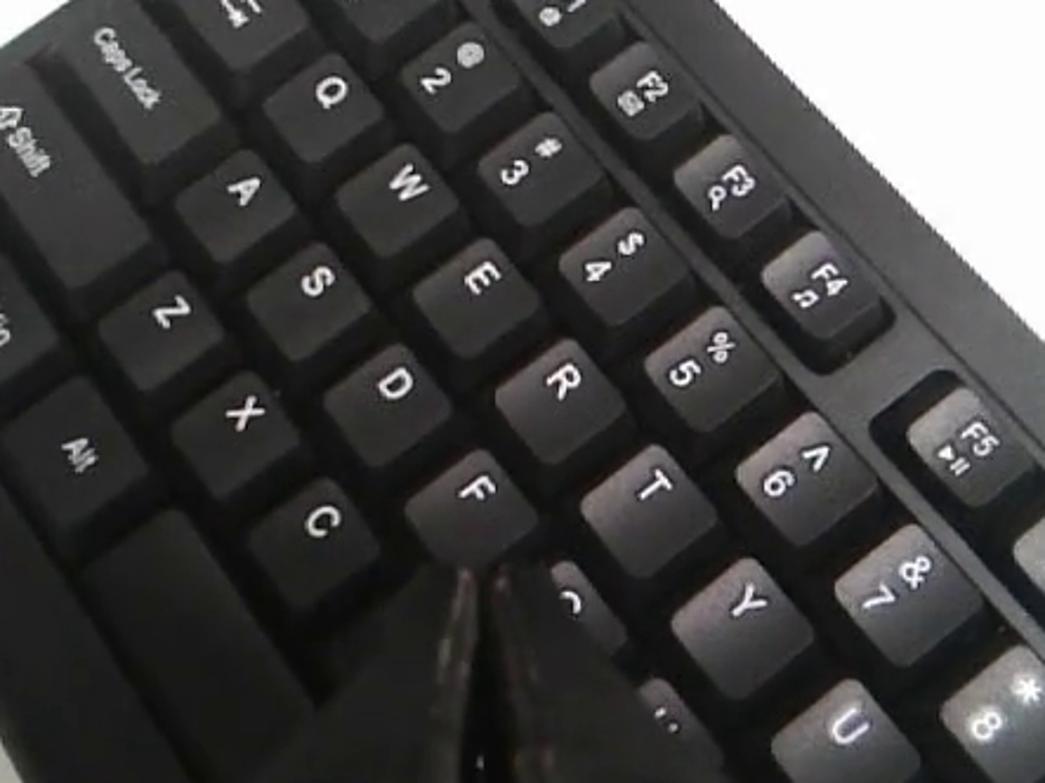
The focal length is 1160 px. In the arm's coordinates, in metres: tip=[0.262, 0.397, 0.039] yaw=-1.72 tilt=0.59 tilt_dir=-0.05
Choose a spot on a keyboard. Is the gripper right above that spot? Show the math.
Keyboard: pixel (395, 232)
Spot straight below the gripper: (485, 700)
Gap right in the image ≈ -0.014 m
Gap up in the image ≈ 0.065 m
Image right, in the arm's axes = (cos(yaw), sin(yaw)) = (cos(-1.72), sin(-1.72)) = (-0.149, -0.989)
Image up, in the arm's axes = (-sin(yaw), cos(yaw)) = (0.989, -0.149)
Move = gap right × image right + gap up × image up = -0.014 × (-0.149, -0.989) + 0.065 × (0.989, -0.149) = (0.066, 0.004) m
New position = tip + move = (0.262, 0.397) + (0.066, 0.004) = (0.328, 0.401) m
Length of the move = √(0.066² + 0.004²) = 0.066 m
Lined up (within 0.02 m)? 0.066 ≥ 0.02, so no
